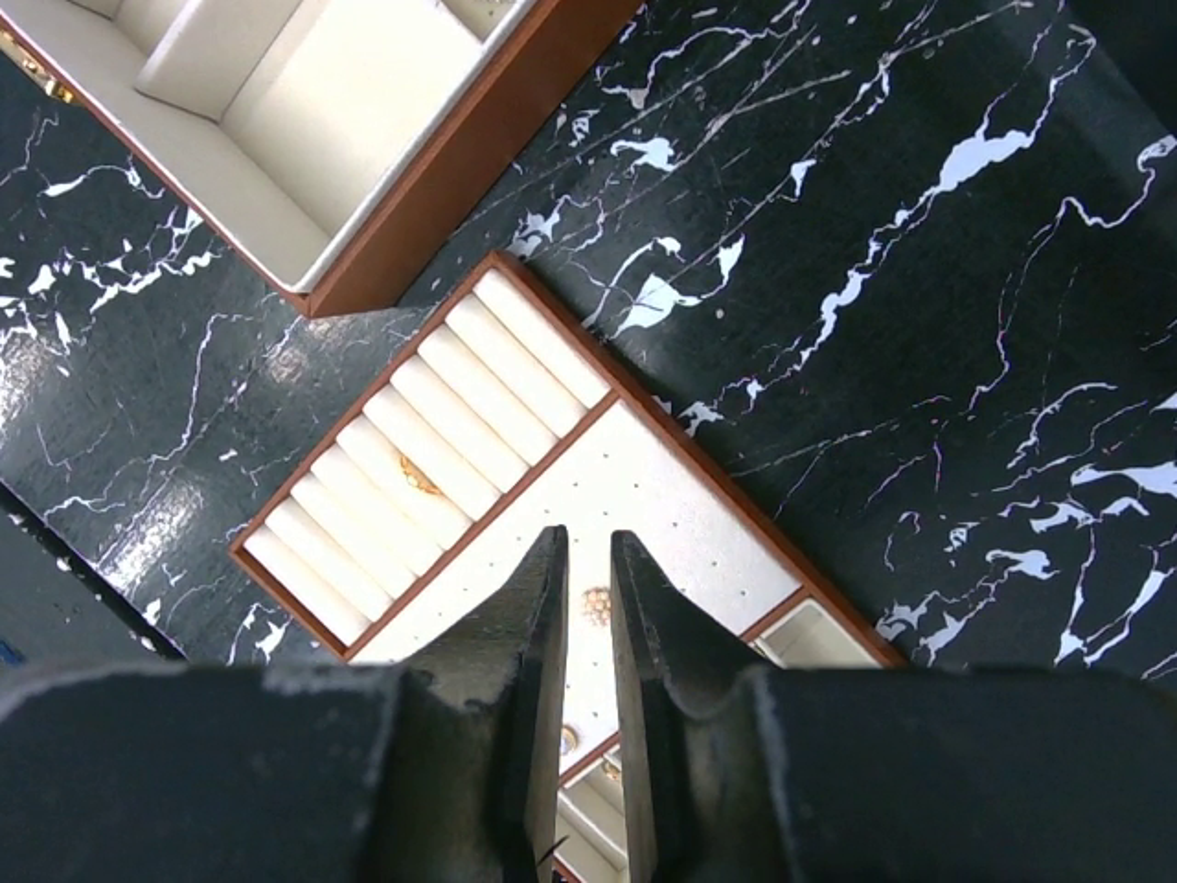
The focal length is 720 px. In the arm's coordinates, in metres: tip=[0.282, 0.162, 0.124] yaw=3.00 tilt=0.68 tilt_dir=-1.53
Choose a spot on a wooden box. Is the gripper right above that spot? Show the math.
Wooden box: pixel (333, 133)
Where the gripper would land: (632, 451)
Offset right in the picture ~ -0.104 m
Offset up in the picture ~ 0.106 m
Picture right, in the arm's axes = (cos(yaw), sin(yaw)) = (cos(3.00), sin(3.00)) = (-0.990, 0.141)
Picture up, in the arm's axes = (-sin(yaw), cos(yaw)) = (-0.141, -0.990)
Move = offset right * picture right + offset up * picture up = -0.104 * (-0.990, 0.141) + 0.106 * (-0.141, -0.990) = (0.088, -0.120) m
Goal = tip + move = (0.282, 0.162) + (0.088, -0.120) = (0.370, 0.042) m
Length of the move = sqrt(0.088**2 + (-0.120)**2) = 0.149 m
Lined up (within 0.02 m)? 0.149 >= 0.02, so no
